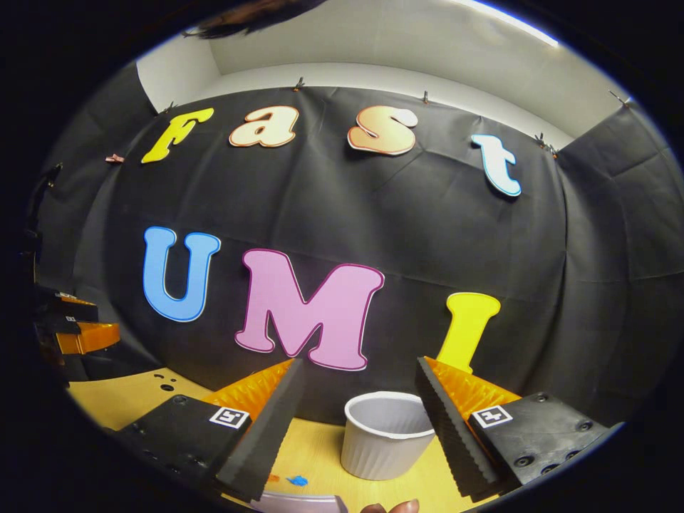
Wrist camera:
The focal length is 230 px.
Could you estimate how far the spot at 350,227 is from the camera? 21.0 inches.
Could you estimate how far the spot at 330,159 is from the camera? 21.8 inches.
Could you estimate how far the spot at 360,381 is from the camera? 20.0 inches.
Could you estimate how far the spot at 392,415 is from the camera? 17.0 inches.
